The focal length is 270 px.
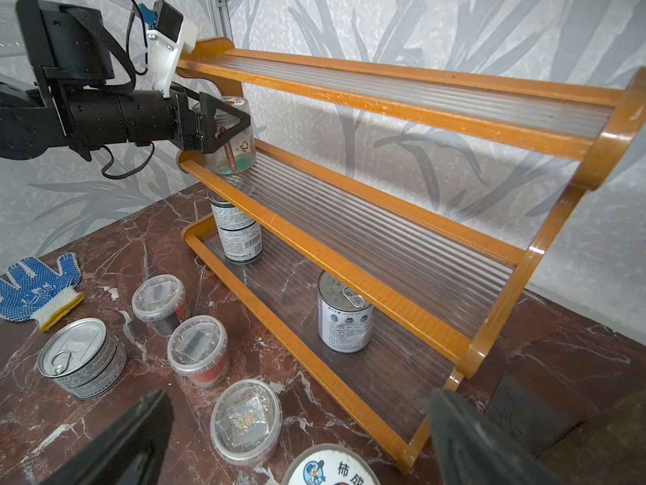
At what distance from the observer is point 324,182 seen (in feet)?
1.32

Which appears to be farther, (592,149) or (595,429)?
(595,429)

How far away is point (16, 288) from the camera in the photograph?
44.6 cm

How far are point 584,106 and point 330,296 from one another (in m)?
0.25

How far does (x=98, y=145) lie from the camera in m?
0.30

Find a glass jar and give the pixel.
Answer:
(232, 162)

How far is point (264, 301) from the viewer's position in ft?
1.42

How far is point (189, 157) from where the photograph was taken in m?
0.45

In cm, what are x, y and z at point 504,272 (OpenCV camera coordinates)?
(17.2, 2.7, 27.8)

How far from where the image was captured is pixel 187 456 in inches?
11.37

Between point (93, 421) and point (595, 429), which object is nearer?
point (595, 429)

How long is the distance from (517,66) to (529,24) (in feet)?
0.14

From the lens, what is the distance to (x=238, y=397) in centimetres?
27.7

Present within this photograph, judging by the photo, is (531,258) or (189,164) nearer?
(531,258)

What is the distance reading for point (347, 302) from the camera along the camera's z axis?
31.9 cm

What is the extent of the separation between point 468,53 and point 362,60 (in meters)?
0.18

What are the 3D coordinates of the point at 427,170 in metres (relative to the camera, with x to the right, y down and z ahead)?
(0.191, -0.124, 0.526)

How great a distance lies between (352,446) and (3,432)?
0.42 metres

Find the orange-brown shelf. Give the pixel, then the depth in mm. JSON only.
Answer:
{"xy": [423, 117], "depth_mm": 191}
